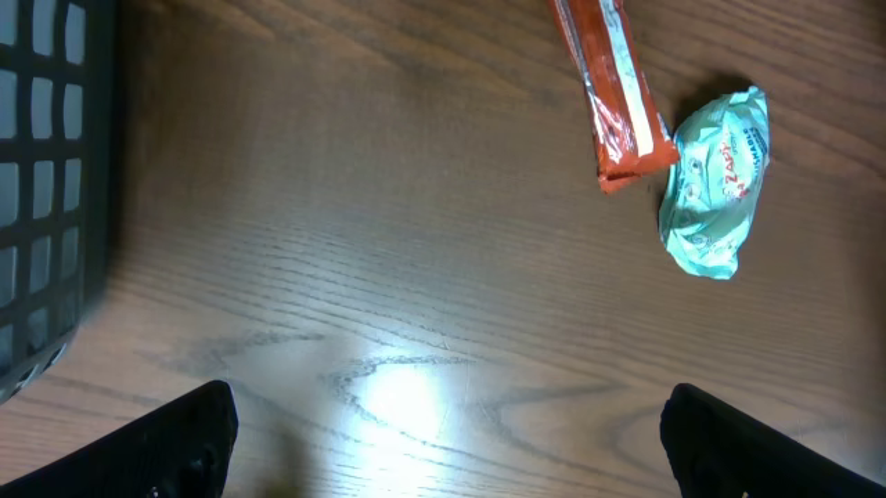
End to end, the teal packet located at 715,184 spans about 11.5 centimetres.
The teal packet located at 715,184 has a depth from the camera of 27.5 centimetres.
